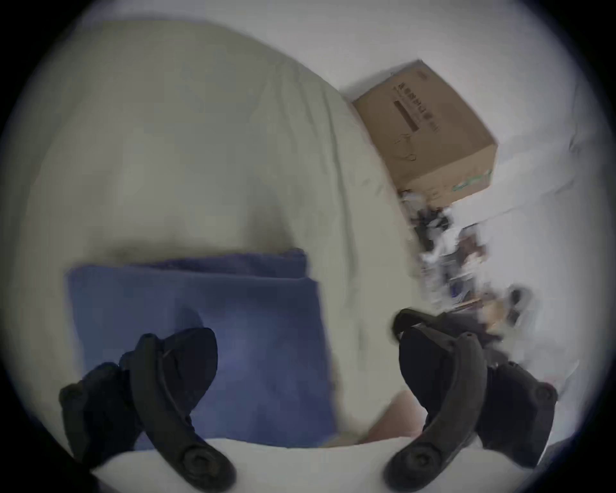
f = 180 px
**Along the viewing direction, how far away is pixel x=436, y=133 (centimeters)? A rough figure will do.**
51 centimetres.

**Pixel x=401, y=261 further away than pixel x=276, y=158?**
Yes.

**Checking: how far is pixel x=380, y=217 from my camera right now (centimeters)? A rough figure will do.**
44 centimetres.

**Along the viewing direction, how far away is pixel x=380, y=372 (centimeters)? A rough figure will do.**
26 centimetres.

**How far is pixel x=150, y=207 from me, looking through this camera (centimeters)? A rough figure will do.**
12 centimetres.

